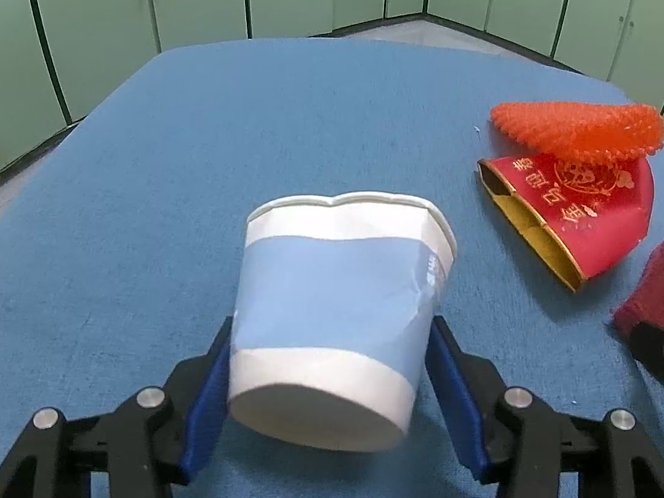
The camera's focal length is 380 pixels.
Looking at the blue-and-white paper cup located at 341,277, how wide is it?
Width-wise, the blue-and-white paper cup located at 341,277 comes in at 5 cm.

